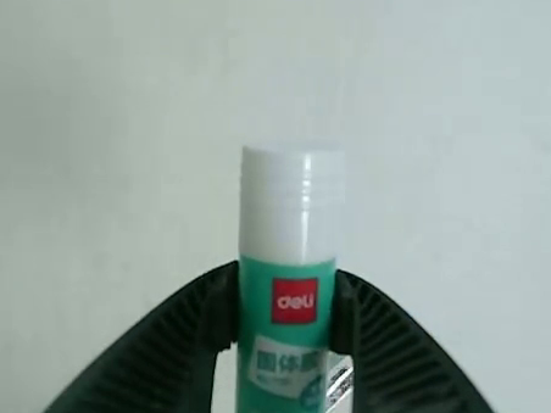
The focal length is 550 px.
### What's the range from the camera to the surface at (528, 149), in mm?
313 millimeters

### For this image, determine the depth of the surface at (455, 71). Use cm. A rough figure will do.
31 centimeters

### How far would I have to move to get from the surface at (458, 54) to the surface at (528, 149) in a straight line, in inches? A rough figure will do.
3 inches

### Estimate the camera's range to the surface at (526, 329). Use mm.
305 millimeters

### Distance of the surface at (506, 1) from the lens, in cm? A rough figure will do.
32 centimeters

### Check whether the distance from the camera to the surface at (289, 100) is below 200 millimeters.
No

